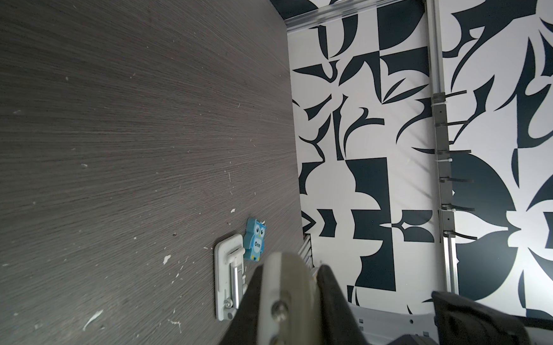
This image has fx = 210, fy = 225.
Seen from the camera, the stand near (221, 272) lies at a depth of 13.6 inches.
From where the picture was taken, the point at (204, 44) is about 13.3 inches away.
Comparing how far the owl near (257, 239) and the point at (342, 88) are from the camera, the farther is the point at (342, 88).
The distance between the lens and the point at (351, 67) is 26.9 inches.
Looking at the point at (429, 37) and the point at (114, 232), what sits nearer the lens is the point at (114, 232).
From the lens, the point at (64, 140) is about 7.5 inches away.
